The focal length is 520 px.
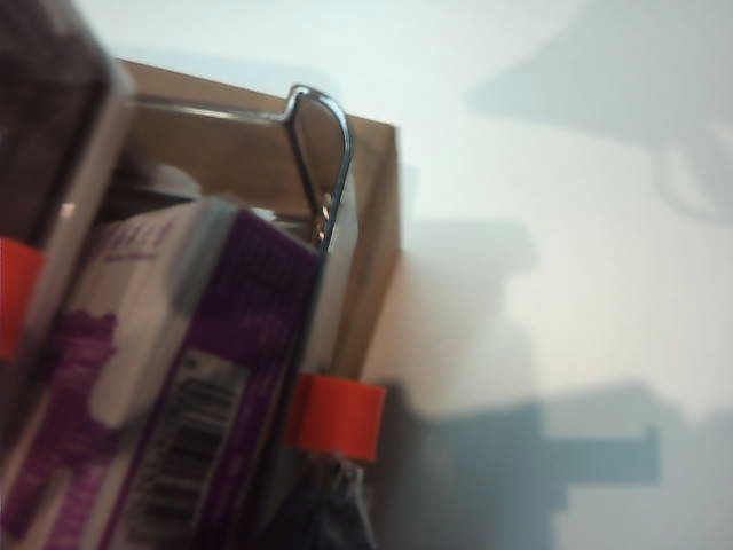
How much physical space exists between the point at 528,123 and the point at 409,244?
93 millimetres

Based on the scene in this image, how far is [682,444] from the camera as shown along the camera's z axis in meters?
0.210

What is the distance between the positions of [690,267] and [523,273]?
0.073 meters

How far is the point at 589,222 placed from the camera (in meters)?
0.249

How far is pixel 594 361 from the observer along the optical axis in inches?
8.84

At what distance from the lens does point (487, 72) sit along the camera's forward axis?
0.938 feet

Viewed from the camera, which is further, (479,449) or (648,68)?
(648,68)

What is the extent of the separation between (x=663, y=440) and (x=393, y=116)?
19.8 centimetres

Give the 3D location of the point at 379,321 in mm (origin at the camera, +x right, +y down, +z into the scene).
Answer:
(2, 21, 236)

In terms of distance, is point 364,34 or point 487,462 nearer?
point 487,462

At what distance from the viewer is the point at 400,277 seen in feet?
0.802

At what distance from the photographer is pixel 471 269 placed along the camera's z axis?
244mm

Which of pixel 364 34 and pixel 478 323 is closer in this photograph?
pixel 478 323

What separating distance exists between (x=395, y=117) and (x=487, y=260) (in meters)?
0.095

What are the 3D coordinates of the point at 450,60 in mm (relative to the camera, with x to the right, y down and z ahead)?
(42, -121, 291)

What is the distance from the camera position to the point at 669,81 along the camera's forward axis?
275mm

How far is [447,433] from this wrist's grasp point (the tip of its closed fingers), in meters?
0.131

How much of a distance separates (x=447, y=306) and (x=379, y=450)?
7.0 centimetres

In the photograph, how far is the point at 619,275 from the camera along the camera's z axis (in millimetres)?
238

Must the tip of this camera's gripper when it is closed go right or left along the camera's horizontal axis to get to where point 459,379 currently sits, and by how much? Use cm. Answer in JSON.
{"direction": "right", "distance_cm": 4.5}

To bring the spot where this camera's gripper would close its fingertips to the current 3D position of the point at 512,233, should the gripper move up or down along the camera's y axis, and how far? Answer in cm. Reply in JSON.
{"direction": "up", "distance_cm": 5.9}

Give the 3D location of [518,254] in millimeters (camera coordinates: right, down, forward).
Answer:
(67, -10, 245)

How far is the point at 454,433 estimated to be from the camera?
0.710 ft

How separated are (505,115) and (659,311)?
123 millimetres

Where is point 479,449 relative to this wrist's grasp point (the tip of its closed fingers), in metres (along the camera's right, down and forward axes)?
(0.051, 0.033, 0.119)
